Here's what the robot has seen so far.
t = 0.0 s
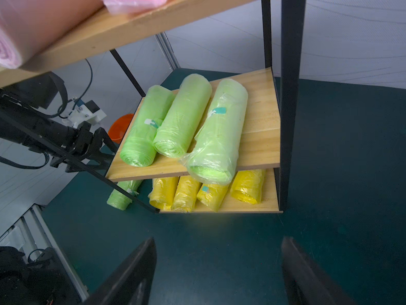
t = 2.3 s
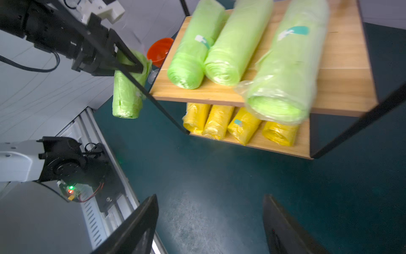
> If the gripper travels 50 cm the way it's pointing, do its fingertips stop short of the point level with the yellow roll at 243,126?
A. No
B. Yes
A
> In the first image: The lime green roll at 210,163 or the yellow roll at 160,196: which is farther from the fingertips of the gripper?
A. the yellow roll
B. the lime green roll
A
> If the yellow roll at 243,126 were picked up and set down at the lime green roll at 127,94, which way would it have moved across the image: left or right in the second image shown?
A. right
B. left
B
